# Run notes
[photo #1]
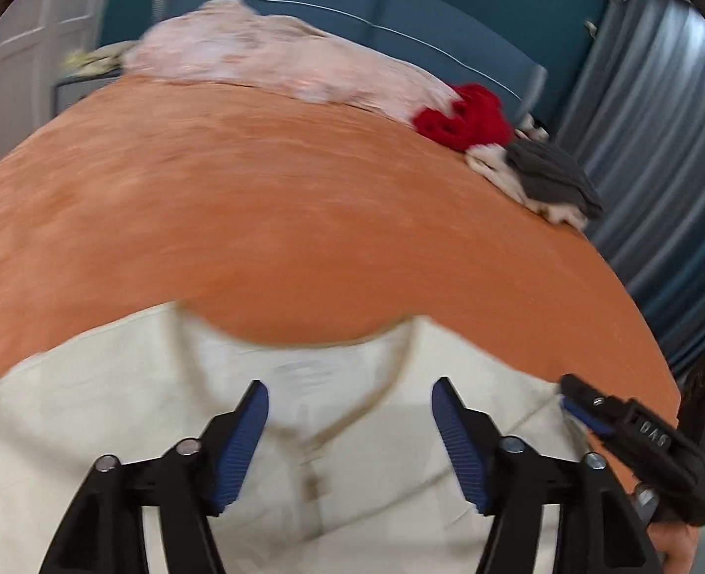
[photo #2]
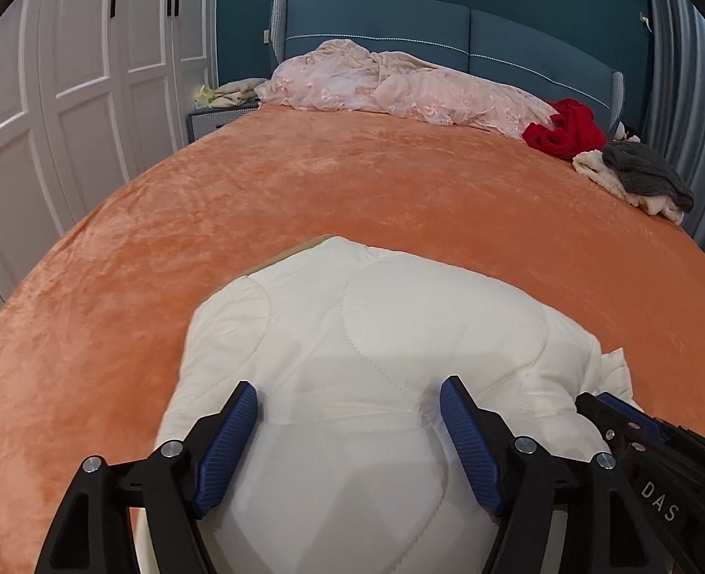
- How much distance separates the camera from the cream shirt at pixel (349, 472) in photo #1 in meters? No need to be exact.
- ~0.15 meters.
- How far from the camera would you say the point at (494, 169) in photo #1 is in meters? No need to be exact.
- ~0.77 meters.
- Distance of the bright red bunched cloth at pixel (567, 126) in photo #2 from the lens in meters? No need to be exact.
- ~0.83 meters.
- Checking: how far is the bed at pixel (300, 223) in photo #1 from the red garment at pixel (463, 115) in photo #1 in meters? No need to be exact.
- ~0.89 meters.
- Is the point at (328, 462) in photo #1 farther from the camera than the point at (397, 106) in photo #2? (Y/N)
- N.
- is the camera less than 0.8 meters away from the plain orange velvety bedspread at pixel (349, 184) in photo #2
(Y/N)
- Y.
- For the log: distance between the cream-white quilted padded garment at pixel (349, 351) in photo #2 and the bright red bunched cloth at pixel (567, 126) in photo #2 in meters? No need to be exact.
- ~1.26 meters.
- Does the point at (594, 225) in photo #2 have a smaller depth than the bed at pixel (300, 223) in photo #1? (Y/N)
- N.
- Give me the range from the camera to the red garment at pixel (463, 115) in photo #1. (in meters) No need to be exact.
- ~0.89 meters.
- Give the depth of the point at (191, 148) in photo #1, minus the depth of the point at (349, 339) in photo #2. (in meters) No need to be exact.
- 0.24 meters.
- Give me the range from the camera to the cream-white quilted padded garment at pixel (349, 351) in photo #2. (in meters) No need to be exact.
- ~0.12 meters.
